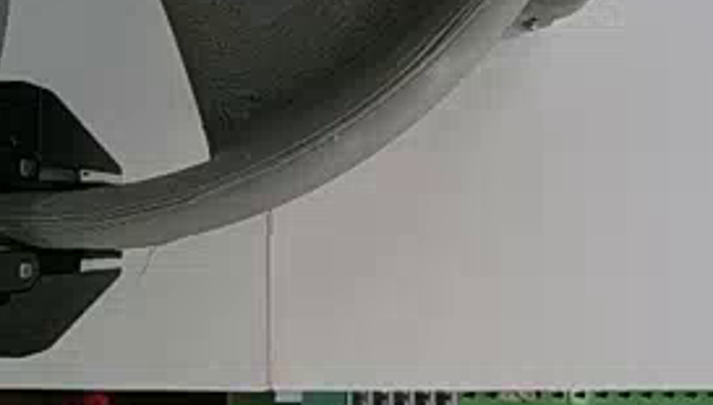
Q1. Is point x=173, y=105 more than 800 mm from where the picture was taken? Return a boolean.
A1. False

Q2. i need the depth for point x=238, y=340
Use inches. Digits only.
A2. 16.6

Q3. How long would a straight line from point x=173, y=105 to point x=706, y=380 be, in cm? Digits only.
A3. 44.8

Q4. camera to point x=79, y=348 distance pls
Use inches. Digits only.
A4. 16.7

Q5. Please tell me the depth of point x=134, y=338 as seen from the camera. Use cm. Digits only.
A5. 42.4

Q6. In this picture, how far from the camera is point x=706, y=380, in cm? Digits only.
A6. 41.0

